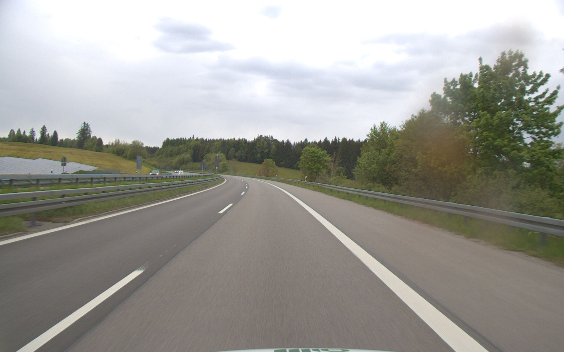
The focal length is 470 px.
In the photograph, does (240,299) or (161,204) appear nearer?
(240,299)

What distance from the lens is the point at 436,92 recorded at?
34.8 m

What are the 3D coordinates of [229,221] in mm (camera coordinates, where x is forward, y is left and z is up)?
(15717, 1877, -1533)

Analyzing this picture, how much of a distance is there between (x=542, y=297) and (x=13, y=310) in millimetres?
6437

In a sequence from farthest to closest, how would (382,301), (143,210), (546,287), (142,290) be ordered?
1. (143,210)
2. (546,287)
3. (142,290)
4. (382,301)

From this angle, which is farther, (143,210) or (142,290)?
(143,210)

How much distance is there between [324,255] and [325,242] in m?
1.78

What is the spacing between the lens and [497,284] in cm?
683

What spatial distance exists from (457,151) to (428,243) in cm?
2457

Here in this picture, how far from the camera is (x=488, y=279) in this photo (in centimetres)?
717

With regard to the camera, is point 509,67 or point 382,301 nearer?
point 382,301

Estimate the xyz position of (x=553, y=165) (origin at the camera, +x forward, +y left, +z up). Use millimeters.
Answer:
(31992, -18000, 500)

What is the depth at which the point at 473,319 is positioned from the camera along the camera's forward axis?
512 centimetres

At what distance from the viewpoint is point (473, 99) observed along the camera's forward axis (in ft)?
102

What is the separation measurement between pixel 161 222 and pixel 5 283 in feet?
28.4

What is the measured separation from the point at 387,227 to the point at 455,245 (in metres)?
3.72

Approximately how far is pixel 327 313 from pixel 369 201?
69.6 ft

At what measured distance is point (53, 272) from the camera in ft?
24.5

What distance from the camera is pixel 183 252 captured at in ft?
30.7

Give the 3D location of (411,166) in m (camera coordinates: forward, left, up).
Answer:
(41.04, -10.79, 0.58)

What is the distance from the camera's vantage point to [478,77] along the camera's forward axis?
33710 millimetres

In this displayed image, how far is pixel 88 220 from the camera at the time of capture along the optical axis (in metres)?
15.6

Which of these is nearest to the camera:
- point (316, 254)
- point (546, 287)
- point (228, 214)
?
point (546, 287)
